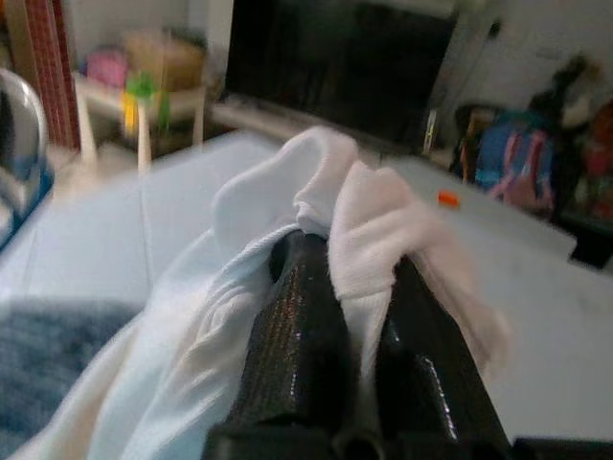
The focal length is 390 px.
The actual distance between pixel column 69, row 236 and pixel column 183, row 414 is close to four hundred forty-seven millimetres.
Of pixel column 173, row 436 and pixel column 16, row 113, the one with the larger depth is pixel column 16, row 113.
The distance from the camera to pixel column 69, row 236 is four hundred forty-nine millimetres.
Measured from the camera, pixel column 242, row 196 is one hundred ten millimetres away.
From where the picture was taken, pixel column 257, row 292 is about ninety millimetres away.
Pixel column 183, row 414 sits seventy-seven millimetres from the camera.
The depth of pixel column 309, row 221 is eighty-six millimetres.
